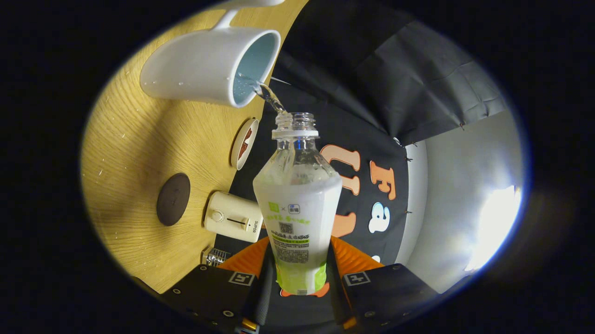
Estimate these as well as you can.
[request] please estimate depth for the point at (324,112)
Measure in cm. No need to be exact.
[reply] 93
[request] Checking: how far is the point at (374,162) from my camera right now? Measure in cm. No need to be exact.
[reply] 100
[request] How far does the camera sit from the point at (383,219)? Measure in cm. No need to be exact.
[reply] 89
